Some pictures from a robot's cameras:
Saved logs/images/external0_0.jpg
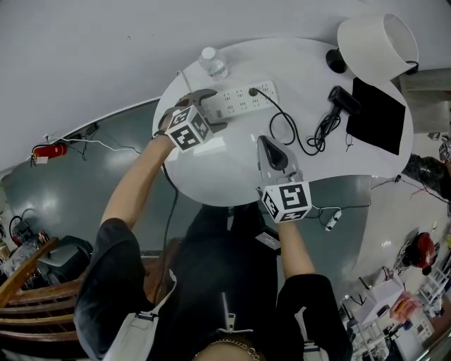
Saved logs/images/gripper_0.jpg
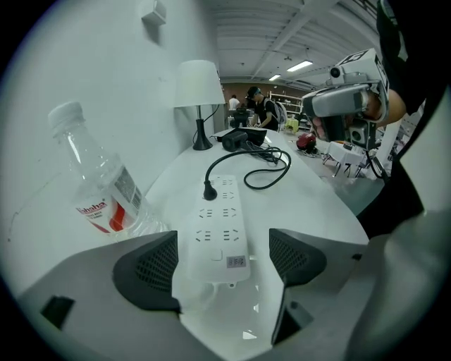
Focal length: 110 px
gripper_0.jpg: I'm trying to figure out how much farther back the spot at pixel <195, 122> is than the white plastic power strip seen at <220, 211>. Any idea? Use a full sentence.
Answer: From the viewpoint, the spot at pixel <195, 122> is farther than the white plastic power strip seen at <220, 211> by approximately 0.423 metres.
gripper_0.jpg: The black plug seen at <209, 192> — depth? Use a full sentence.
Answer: The camera sees the black plug seen at <209, 192> at a depth of 0.205 metres.
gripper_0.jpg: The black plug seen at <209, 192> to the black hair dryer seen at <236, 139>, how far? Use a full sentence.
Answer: distance from the black plug seen at <209, 192> to the black hair dryer seen at <236, 139> is roughly 0.295 metres
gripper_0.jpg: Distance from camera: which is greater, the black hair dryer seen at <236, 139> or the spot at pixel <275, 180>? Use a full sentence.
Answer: Of the black hair dryer seen at <236, 139> and the spot at pixel <275, 180>, the one sitting further away is the black hair dryer seen at <236, 139>.
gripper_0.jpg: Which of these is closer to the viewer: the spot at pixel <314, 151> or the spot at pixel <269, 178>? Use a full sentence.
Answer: The spot at pixel <314, 151> and the spot at pixel <269, 178> differ in depth, and the closer of them is the spot at pixel <269, 178>.
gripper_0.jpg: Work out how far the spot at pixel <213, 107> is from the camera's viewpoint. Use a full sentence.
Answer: In camera coordinates, the spot at pixel <213, 107> has a depth of 1.069 metres.
